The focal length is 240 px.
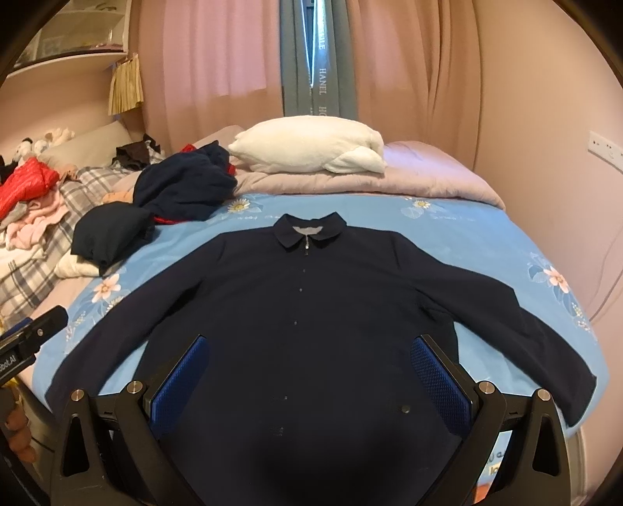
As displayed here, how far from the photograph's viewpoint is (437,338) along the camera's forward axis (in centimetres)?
31.4

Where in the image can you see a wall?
(564, 116)

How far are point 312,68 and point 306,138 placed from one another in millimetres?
799

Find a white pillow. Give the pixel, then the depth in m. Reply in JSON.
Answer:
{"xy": [307, 146], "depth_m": 0.703}

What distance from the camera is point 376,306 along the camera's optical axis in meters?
0.377

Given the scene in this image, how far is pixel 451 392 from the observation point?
7.2 centimetres

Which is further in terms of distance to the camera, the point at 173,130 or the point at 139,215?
the point at 173,130

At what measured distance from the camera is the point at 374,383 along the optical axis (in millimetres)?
276

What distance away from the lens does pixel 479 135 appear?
1.127 meters

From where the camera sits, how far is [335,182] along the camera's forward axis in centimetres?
75.2

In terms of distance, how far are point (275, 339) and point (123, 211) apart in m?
0.604

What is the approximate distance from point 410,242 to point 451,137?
124.9 cm

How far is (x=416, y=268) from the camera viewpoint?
437 mm

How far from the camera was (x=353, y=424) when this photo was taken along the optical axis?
0.235 meters

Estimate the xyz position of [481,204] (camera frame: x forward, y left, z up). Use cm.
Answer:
(69.8, -62.9, 23.1)

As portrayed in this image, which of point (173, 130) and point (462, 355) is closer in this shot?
point (462, 355)

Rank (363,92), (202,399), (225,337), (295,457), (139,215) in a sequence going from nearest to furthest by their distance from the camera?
(295,457), (202,399), (225,337), (139,215), (363,92)

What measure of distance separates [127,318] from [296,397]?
35.2cm

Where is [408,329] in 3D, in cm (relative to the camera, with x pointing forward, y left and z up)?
(33.7, -15.0, -9.5)
